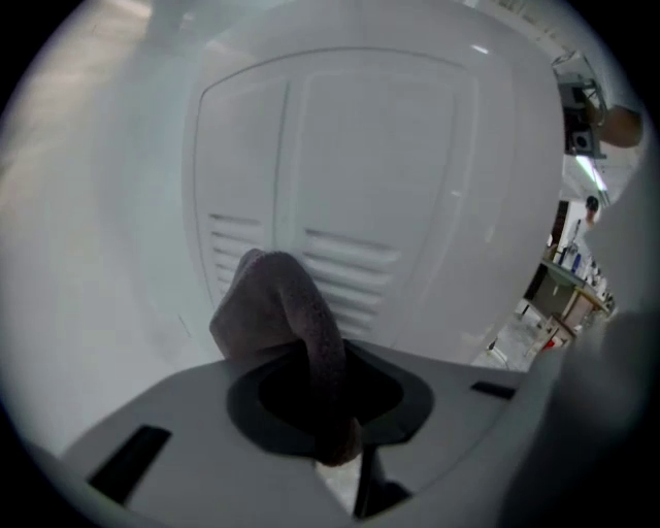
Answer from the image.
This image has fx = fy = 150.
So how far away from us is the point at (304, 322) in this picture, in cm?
about 8.5 cm
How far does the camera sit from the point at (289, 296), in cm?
about 9.2 cm
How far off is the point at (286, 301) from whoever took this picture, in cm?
about 9.2 cm
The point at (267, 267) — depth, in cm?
about 10.0 cm
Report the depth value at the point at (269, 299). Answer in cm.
about 10.2 cm
